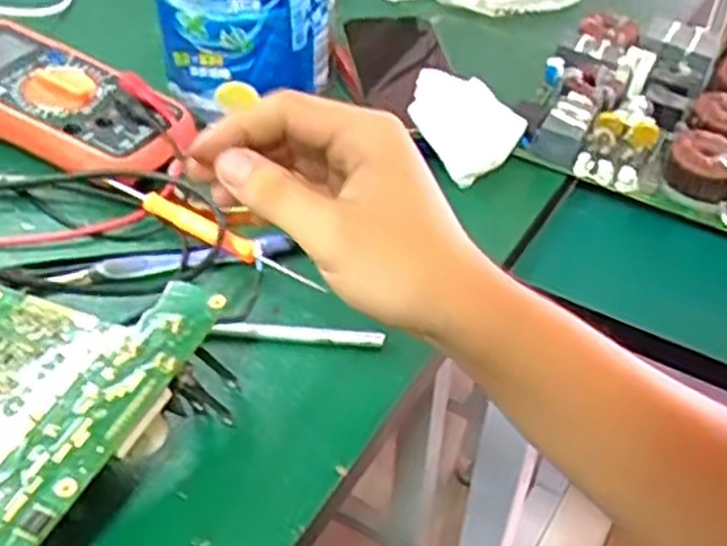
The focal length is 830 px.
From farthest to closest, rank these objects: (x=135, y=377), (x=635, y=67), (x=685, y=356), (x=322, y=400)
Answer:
(x=635, y=67)
(x=685, y=356)
(x=322, y=400)
(x=135, y=377)

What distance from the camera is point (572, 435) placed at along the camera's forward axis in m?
0.351

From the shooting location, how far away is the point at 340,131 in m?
0.341

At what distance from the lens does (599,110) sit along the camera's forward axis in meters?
0.572

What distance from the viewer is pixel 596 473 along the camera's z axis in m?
0.353

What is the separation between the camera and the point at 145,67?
2.263 ft

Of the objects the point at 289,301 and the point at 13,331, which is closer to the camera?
the point at 13,331

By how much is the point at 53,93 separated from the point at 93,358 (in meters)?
0.266

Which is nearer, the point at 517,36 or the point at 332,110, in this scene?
the point at 332,110

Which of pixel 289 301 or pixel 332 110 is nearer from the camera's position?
pixel 332 110

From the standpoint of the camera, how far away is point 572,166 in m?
0.556

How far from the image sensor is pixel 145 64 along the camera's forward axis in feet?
2.261

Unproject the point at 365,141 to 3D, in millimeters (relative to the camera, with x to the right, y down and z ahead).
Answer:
(1, -52, 338)

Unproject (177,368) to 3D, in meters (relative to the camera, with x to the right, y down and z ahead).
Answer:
(-0.074, 0.039, 0.340)

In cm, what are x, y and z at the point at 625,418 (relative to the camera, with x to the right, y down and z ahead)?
(11.2, 6.2, 34.5)

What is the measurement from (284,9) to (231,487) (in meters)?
0.295

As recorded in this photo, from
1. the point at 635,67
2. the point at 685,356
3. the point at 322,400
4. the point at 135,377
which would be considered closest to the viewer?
the point at 135,377

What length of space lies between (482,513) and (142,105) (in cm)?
47.1

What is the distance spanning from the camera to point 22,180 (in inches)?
21.01

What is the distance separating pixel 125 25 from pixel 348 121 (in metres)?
0.446

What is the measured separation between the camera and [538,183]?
0.577 m

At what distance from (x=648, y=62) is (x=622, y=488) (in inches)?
15.12

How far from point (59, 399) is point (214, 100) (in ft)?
0.950
